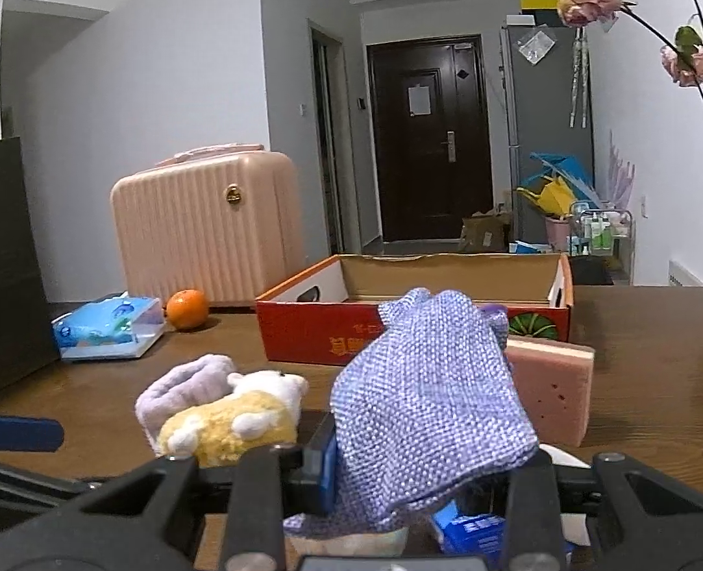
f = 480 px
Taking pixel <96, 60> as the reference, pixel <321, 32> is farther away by 0.52 metres.
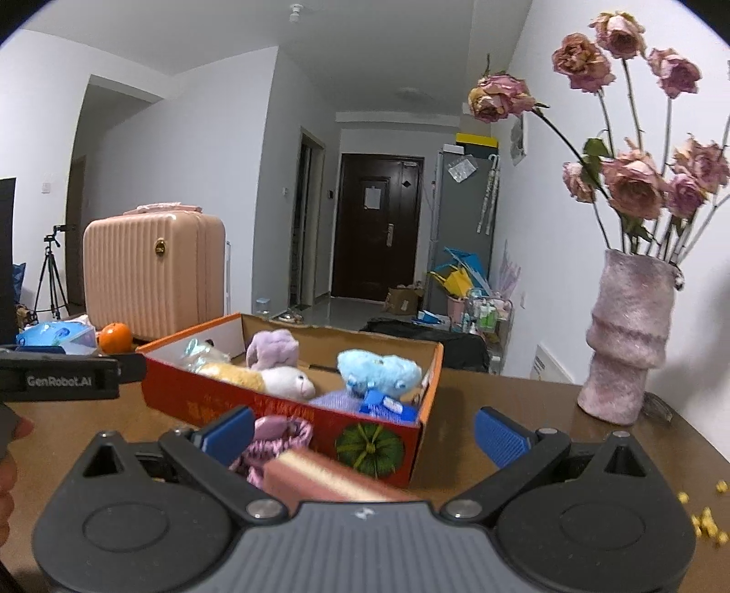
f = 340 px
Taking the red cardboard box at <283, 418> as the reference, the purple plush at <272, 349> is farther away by 0.13 metres.
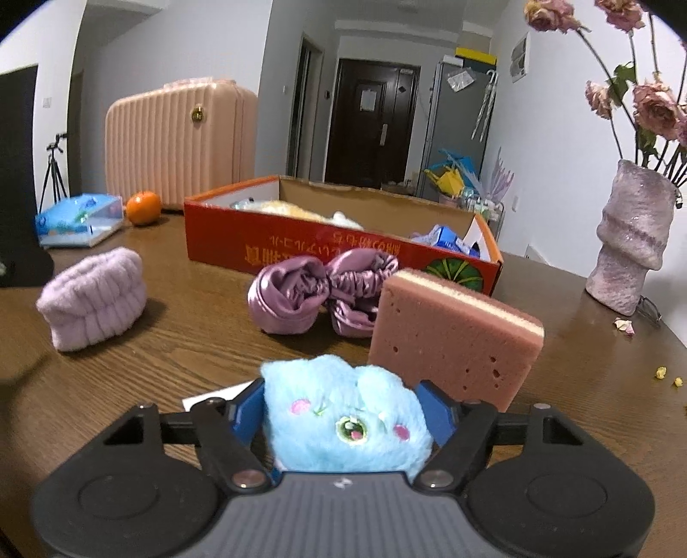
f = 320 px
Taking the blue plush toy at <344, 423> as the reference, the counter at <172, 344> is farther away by 0.11 metres.
